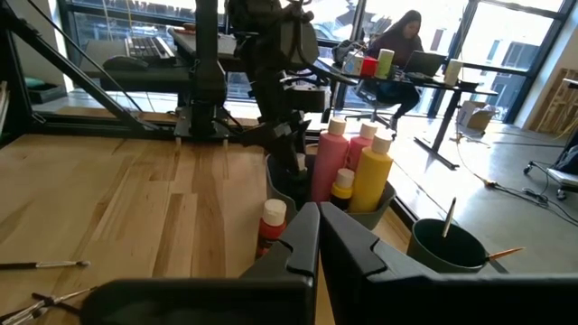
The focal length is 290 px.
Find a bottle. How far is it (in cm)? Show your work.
Pixel: (334, 143)
Edge pixels: (316, 158), (344, 163)
Apparent size = √((344 - 316)² + (163 - 158)²) = 28 px
Physical size ≈ 4.6 cm
Distance = focal length · physical size / apparent size = 290 · 4.6 / 28 = 47.6 cm
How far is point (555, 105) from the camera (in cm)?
431.1
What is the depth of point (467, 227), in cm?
205.1
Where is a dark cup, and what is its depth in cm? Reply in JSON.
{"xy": [454, 254], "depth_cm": 35.7}
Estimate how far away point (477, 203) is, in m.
2.38
